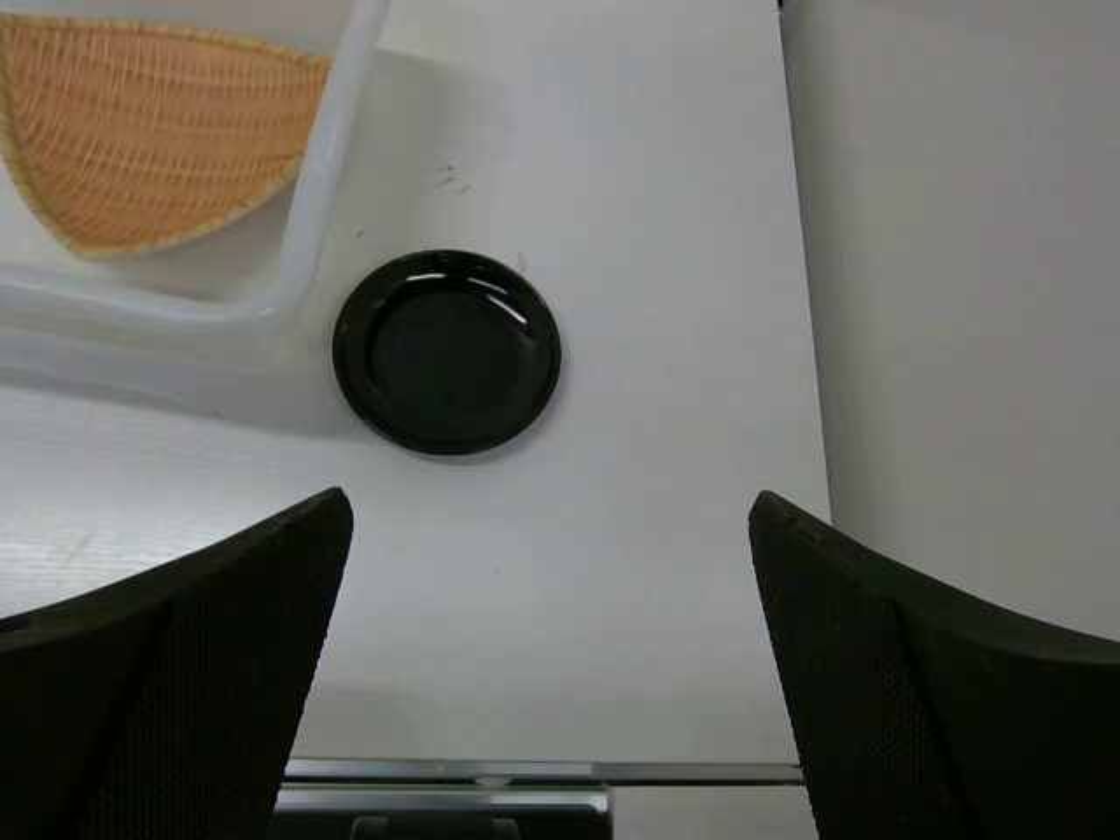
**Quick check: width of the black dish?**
The black dish is roughly 148mm across.

